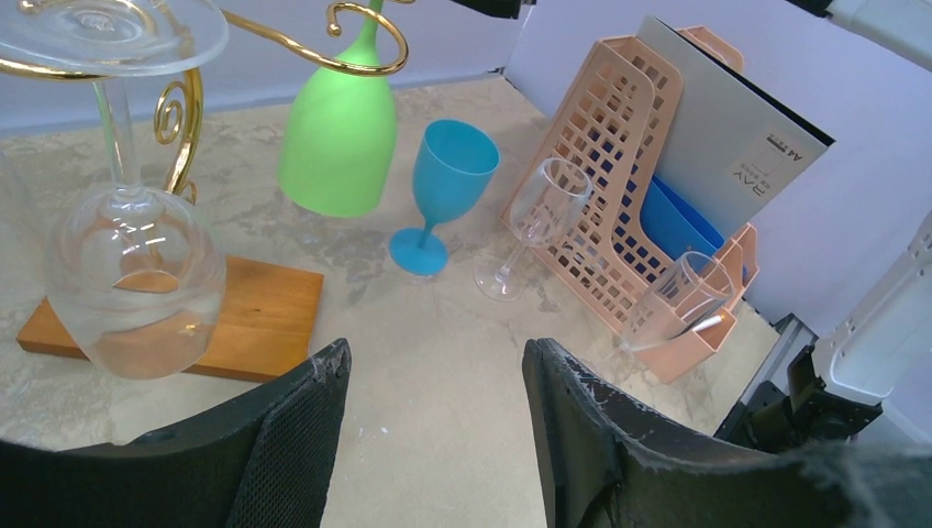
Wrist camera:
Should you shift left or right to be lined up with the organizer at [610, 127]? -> Right.
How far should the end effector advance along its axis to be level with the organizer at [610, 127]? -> 38.6 cm.
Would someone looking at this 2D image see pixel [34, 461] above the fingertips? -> No.
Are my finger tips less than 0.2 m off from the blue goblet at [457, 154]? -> No.
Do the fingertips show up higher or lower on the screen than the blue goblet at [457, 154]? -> Lower.
